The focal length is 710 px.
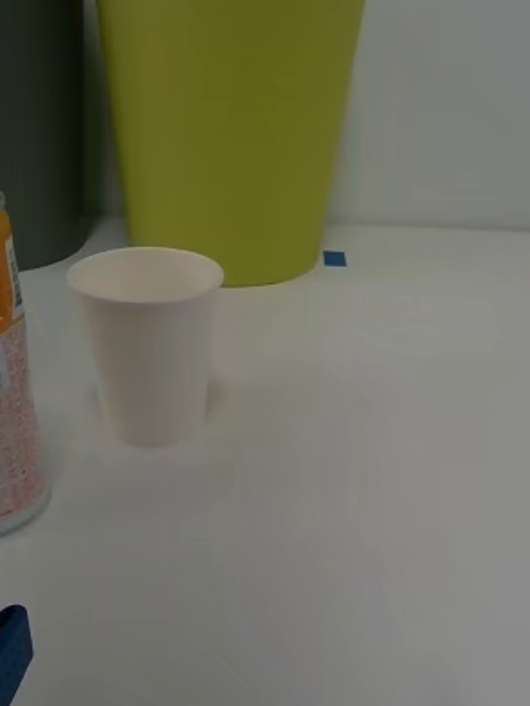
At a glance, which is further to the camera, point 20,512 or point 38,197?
point 38,197

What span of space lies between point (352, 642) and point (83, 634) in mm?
97

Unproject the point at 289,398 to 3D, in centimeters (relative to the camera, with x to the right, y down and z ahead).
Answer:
(1.4, 2.7, 40.4)

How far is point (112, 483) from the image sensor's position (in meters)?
0.328

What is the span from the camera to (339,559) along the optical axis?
28.8 centimetres

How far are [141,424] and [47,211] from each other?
0.922ft

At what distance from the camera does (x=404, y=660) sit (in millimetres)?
242

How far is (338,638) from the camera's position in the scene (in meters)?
0.250

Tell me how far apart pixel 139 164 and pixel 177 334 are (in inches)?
9.83

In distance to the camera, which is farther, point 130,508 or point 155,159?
point 155,159

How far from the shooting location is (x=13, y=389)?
0.273m

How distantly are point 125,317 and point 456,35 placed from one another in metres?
0.472

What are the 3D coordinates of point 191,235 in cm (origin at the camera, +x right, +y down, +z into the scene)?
(-5.3, -8.6, 53.4)

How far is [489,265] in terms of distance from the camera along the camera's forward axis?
0.623 meters

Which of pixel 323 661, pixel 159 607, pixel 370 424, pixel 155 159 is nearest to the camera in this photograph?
pixel 323 661

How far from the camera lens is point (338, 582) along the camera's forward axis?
27.6 centimetres

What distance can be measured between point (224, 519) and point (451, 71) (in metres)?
0.503

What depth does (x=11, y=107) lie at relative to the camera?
50.5cm

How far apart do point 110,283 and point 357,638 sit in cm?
20.7

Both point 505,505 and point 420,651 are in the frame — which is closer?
point 420,651

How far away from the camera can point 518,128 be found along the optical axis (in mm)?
670

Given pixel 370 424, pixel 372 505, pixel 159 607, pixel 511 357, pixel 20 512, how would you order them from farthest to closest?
pixel 511 357
pixel 370 424
pixel 372 505
pixel 20 512
pixel 159 607

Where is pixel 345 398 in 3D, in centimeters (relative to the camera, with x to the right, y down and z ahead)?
(4.6, 2.7, 40.7)
